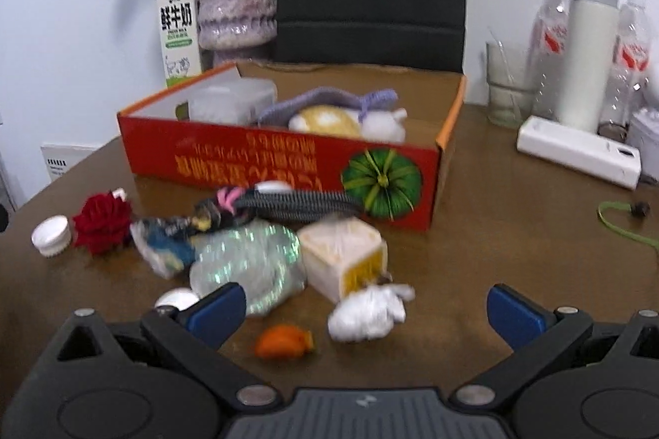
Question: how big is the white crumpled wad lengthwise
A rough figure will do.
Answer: 40 millimetres or so.

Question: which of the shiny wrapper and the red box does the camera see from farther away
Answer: My answer is the red box.

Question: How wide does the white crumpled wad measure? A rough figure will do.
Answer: Around 29 millimetres, I'd say.

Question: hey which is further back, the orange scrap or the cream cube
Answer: It would be the cream cube.

